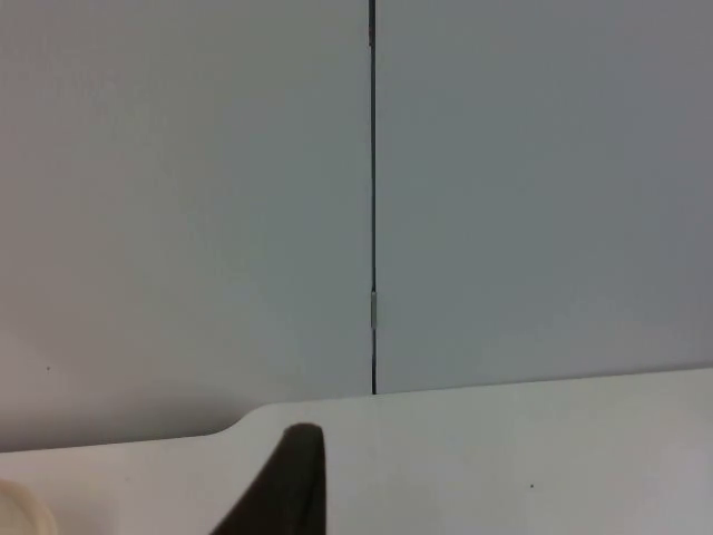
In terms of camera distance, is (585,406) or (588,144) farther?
(585,406)

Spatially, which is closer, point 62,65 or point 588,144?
point 62,65

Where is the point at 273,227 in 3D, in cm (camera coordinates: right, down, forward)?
(-6.2, -4.5, 51.2)

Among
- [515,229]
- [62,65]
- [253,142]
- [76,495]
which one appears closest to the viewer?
[62,65]

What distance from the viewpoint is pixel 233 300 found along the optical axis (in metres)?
0.56

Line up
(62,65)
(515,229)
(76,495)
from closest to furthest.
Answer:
(62,65)
(515,229)
(76,495)

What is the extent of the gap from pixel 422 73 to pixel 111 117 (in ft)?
0.66

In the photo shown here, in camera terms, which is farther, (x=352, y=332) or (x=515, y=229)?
(x=352, y=332)

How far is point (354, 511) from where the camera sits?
0.58 metres

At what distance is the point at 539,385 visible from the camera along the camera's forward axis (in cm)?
67.6

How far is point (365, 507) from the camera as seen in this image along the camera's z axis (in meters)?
0.58

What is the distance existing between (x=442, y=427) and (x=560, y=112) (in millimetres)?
314

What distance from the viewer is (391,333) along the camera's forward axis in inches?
23.91

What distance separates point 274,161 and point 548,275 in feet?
0.83

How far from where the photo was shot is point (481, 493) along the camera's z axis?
0.59 meters

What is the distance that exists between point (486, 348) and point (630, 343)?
0.14 meters

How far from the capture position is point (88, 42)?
404 mm

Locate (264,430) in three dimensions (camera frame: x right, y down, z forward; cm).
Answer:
(-8.6, 13.7, 64.5)

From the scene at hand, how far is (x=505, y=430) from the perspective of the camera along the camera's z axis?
2.092ft

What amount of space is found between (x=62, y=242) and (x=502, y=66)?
0.34 m

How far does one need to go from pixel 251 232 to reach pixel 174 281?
0.08m

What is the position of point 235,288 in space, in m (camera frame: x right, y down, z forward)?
(-0.097, 0.001, 0.552)

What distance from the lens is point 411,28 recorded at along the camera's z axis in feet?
1.35
